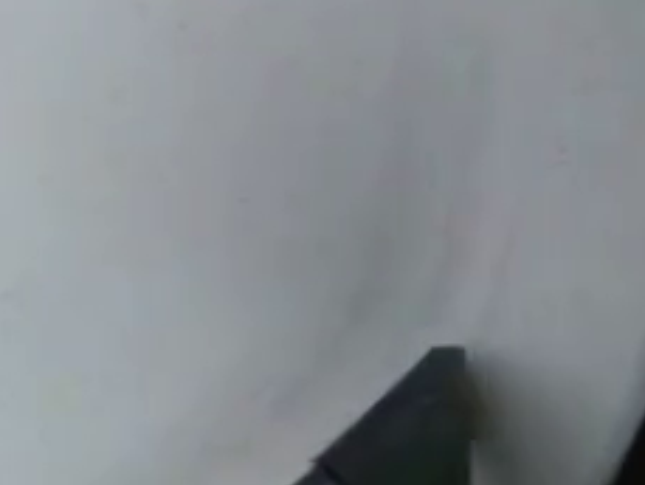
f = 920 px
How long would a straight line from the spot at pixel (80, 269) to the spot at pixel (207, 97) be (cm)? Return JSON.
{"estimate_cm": 3.1}
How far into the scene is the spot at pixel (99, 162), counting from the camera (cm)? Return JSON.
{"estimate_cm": 11.9}
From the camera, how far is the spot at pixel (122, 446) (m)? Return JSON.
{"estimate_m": 0.131}
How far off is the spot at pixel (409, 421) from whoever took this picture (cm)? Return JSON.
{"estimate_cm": 8.2}
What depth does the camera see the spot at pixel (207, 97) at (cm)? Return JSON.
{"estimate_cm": 11.2}
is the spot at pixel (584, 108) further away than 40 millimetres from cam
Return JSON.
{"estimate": true}
